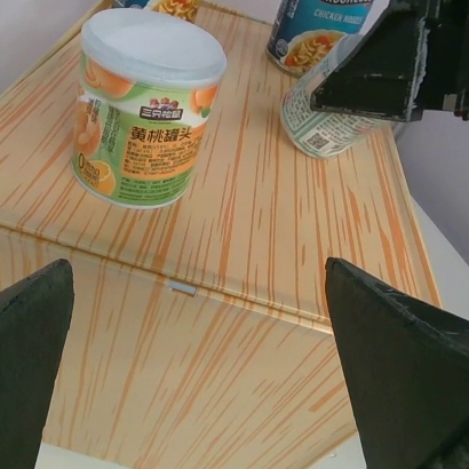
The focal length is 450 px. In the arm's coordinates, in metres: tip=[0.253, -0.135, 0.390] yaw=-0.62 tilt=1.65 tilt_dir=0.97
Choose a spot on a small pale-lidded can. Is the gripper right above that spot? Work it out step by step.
Small pale-lidded can: at (324, 134)
Where the gripper would land: (158, 358)
Error right in the image ≈ 0.109 m
Error up in the image ≈ 0.180 m
Image right, in the arm's axes = (cos(yaw), sin(yaw)) = (cos(-0.62), sin(-0.62)) = (0.814, -0.581)
Image up, in the arm's axes = (-sin(yaw), cos(yaw)) = (0.581, 0.814)
Move = error right * image right + error up * image up = 0.109 * (0.814, -0.581) + 0.180 * (0.581, 0.814) = (0.193, 0.083) m
Goal = tip + move = (0.253, -0.135) + (0.193, 0.083) = (0.446, -0.052) m
Length of the move = sqrt(0.193^2 + 0.083^2) = 0.210 m
Lined up (within 0.02 m)? 0.210 >= 0.02, so no
